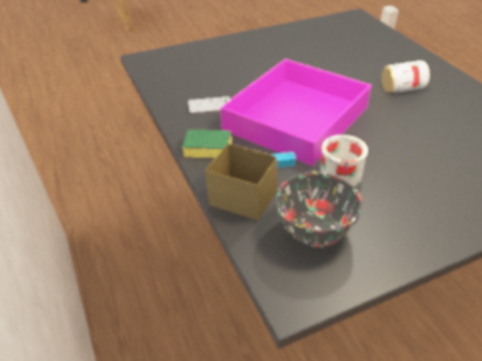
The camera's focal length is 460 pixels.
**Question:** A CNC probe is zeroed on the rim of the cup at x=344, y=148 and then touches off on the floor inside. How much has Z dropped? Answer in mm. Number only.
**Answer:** 71

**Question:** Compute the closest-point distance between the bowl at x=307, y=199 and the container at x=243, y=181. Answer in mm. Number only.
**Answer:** 34

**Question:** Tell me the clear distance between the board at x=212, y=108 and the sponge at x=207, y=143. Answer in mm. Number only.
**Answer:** 112

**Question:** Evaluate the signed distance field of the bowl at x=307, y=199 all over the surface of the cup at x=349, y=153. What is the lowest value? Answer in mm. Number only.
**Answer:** 57

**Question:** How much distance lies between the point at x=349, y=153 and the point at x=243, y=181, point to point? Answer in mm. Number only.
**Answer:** 294

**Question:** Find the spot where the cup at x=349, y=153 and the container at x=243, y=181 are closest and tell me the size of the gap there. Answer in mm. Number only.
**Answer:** 109

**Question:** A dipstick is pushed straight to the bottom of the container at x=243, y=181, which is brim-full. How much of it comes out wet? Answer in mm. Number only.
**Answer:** 92

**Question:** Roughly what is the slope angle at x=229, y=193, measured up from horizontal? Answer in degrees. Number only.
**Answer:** 90

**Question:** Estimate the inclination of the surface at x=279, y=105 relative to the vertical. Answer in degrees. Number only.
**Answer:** 90

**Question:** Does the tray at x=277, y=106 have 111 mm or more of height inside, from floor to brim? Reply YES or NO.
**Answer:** NO.

